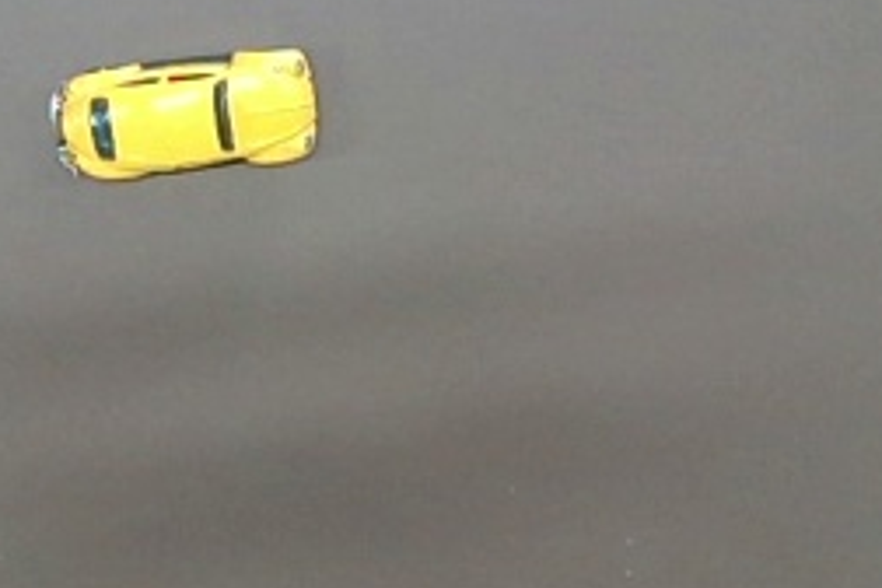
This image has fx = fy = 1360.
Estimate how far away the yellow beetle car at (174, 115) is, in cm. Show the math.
True size ≈ 10.9 cm
Endpoints: (55, 128), (316, 101)
Size in pixels = √((316 - 55)² + (128 - 101)²) = 262 px
Distance from the camera = focal length × true size / size in pixels = 1360 × 10.9 / 262 = 56.6 cm
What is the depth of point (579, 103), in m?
0.588
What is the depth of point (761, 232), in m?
0.603
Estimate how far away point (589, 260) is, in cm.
60.3
